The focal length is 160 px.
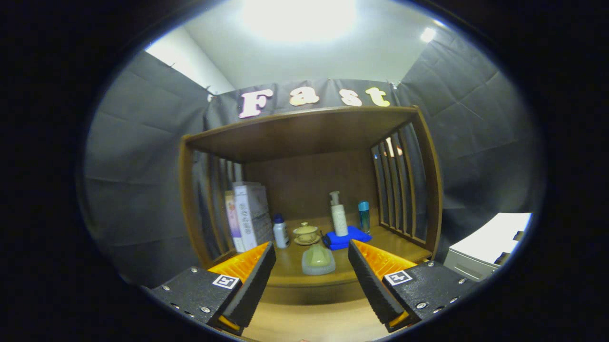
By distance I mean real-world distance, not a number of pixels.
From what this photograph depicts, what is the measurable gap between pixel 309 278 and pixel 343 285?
3.03 inches

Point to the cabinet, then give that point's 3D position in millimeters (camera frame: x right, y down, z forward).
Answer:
(309, 137), at (1, -117, 392)

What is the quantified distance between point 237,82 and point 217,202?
3086 mm

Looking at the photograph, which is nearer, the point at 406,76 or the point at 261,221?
the point at 261,221

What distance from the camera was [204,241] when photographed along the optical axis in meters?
0.277

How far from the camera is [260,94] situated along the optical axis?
45.14 inches

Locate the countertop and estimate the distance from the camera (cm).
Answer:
(295,266), 32.9 cm

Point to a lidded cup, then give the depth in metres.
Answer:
(306, 233), 0.452 metres

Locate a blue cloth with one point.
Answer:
(349, 237)

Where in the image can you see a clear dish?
(318, 260)

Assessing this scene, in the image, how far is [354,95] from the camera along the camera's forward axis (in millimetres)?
1164

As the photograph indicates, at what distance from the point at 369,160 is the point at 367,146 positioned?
0.082 m

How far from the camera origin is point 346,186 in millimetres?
586

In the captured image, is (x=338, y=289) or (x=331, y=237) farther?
(x=331, y=237)

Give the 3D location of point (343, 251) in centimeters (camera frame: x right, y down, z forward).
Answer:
(9.7, 24.1, 38.2)

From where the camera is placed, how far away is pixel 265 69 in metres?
1.996

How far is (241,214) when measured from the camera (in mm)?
378

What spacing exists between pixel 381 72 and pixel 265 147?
2.947 metres

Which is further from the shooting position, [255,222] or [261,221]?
[261,221]

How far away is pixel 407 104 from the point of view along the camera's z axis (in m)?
1.029

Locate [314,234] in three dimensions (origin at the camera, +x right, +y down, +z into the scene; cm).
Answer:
(1.7, 20.9, 46.5)

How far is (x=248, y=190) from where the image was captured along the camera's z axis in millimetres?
398
